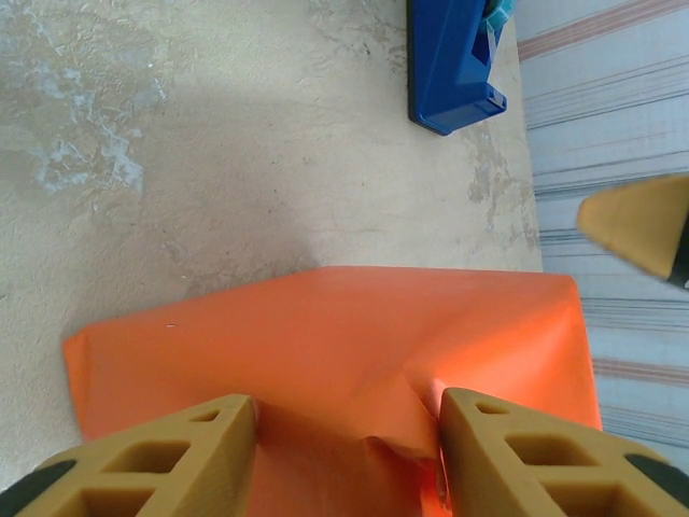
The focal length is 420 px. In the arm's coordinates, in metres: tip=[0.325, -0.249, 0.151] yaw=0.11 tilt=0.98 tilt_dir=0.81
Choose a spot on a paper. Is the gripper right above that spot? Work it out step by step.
Paper: at (323, 334)
Where the gripper would land: (343, 408)
Offset right in the picture ~ 0.016 m, after correcting for the viewing angle (in raw pixels, the point is left of the landing spot)
Offset up in the picture ~ 0.014 m
Picture right, in the arm's axes = (cos(yaw), sin(yaw)) = (cos(0.11), sin(0.11)) = (0.994, 0.110)
Picture up, in the arm's axes = (-sin(yaw), cos(yaw)) = (-0.110, 0.994)
Move = offset right * picture right + offset up * picture up = 0.016 * (0.994, 0.110) + 0.014 * (-0.110, 0.994) = (0.014, 0.016) m
Goal = tip + move = (0.325, -0.249) + (0.014, 0.016) = (0.339, -0.233) m
Distance to move = sqrt(0.014**2 + 0.016**2) = 0.021 m
Lined up (within 0.02 m)? 0.021 >= 0.02, so no
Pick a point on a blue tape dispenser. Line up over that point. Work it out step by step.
Blue tape dispenser: at (453, 65)
Where the gripper would land: (343, 408)
Offset right in the picture ~ 0.228 m
Offset up in the picture ~ 0.216 m
Picture right, in the arm's axes = (cos(yaw), sin(yaw)) = (cos(0.11), sin(0.11)) = (0.994, 0.110)
Picture up, in the arm's axes = (-sin(yaw), cos(yaw)) = (-0.110, 0.994)
Move = offset right * picture right + offset up * picture up = 0.228 * (0.994, 0.110) + 0.216 * (-0.110, 0.994) = (0.203, 0.240) m
Goal = tip + move = (0.325, -0.249) + (0.203, 0.240) = (0.528, -0.009) m
Distance to move = sqrt(0.203**2 + 0.240**2) = 0.314 m
Lined up before the move (within 0.02 m)? 0.314 >= 0.02, so no
